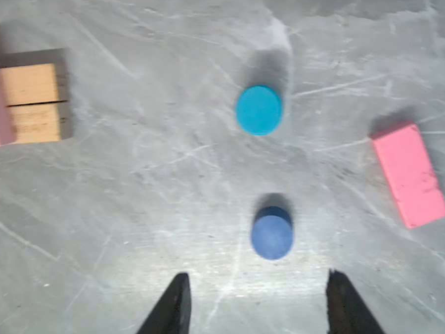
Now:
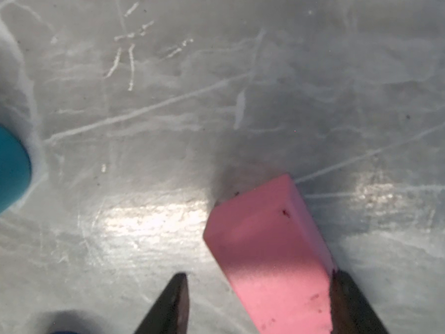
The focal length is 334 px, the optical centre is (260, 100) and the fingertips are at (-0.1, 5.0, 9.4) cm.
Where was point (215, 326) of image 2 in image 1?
[359, 206]
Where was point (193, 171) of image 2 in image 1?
[361, 116]
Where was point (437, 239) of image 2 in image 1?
out of view
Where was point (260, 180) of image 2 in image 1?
[396, 122]
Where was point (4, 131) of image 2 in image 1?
[271, 91]
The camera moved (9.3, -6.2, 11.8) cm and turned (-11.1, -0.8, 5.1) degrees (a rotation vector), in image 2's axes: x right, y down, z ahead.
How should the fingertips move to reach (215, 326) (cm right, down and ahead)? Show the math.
Same point in image 1: (359, 206)
Lens distortion: small
With the camera's turn undone = (359, 206) rotated by (11.1, 0.8, -5.1) degrees = (366, 130)
Shift in y = 130 - 326 = -196 px
Pixels from centre = 130 - 100 = 30 px
Depth = (focal length * move down - pixels from centre * move ahead) / shift = (334 * (-6.2) - 30 * 11.8) / (-196) = (-2070.8 - 354) / (-196) = -2424.8 / (-196) = 12.4 cm
Right of the camera: about -1.7 cm
Down from the camera: about 7.9 cm
Offset = (right, down, depth) - fingertips = (-1.7, 7.9, 12.4) - (-0.1, 5.0, 9.4) = (-1.6, 2.9, 3.0) cm
Between the fingers? no
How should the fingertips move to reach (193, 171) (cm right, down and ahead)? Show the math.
Same point in image 1: (361, 116)
Lens distortion: small
With the camera's turn undone = (361, 116) rotated by (11.1, 0.8, -5.1) degrees = (366, 41)
Shift in x = 366 - 193 = 173 px
Pixels from centre = 366 - 260 = 106 px
Depth = (focal length * move right - pixels from centre * move ahead) / shift = (334 * 9.3 - 106 * 11.8) / 173 = (3106.2 - 1250.8) / 173 = 1855.4 / 173 = 10.7 cm
Right of the camera: about -2.2 cm
Down from the camera: about 2.1 cm
Offset = (right, down, depth) - fingertips = (-2.2, 2.1, 10.7) - (-0.1, 5.0, 9.4) = (-2.1, -2.9, 1.3) cm
Between the fingers? no
